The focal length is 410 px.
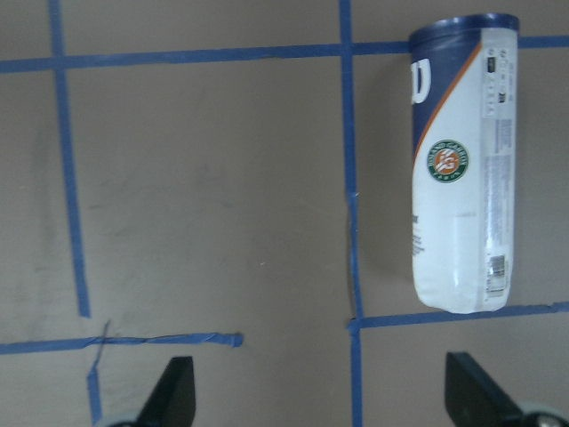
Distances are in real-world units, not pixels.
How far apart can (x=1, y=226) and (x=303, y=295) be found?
266mm

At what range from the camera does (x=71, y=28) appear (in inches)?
13.02

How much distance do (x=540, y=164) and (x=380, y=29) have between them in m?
0.185

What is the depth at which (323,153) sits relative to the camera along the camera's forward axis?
354 mm

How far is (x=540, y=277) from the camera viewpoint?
1.243ft

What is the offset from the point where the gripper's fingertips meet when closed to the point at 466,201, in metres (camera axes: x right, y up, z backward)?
(0.116, 0.067, -0.134)

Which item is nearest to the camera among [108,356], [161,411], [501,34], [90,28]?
[161,411]

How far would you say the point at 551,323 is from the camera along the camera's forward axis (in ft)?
1.265

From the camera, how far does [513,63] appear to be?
0.286m

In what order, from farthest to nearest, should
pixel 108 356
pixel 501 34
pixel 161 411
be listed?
pixel 108 356
pixel 501 34
pixel 161 411

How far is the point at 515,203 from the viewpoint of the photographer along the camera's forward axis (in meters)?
0.369

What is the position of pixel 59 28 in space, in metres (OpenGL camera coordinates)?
(-0.182, 0.150, -0.330)

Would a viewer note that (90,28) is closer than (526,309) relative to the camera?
Yes

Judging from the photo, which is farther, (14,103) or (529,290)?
(529,290)

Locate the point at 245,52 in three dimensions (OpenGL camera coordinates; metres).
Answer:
(-0.033, 0.134, -0.340)

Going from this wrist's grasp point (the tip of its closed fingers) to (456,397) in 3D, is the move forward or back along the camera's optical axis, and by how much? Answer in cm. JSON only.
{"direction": "back", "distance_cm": 2.4}

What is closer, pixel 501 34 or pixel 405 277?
pixel 501 34

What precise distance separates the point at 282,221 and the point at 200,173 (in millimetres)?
81

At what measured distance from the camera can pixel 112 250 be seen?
1.167 ft

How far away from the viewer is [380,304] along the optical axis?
375 mm

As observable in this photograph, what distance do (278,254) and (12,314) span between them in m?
0.239

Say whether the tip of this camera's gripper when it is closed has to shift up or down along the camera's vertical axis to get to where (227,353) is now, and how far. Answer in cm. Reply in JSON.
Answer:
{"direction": "down", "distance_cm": 6.8}

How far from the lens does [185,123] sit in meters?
0.345

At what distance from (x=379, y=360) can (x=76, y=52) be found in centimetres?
37.3

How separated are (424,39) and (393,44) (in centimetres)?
5.4

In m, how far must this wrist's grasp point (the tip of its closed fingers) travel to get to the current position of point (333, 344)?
0.227

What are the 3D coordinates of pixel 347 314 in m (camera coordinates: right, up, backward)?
(0.056, -0.090, -0.374)
